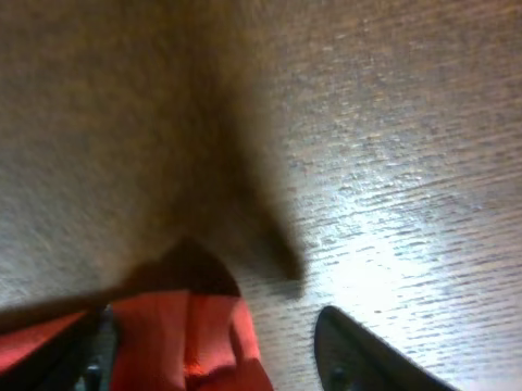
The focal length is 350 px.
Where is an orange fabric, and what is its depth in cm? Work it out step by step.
Position in the image: (189, 345)
Endpoints: (121, 341), (257, 341)
Size in pixels = 257 - 121 = 136 px
Physical size ≈ 3.8 cm
Depth = focal length · physical size / size in pixels = 350 · 3.8 / 136 = 9.8 cm
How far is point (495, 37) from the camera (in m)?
0.079
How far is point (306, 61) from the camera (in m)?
0.079
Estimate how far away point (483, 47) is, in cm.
8.0
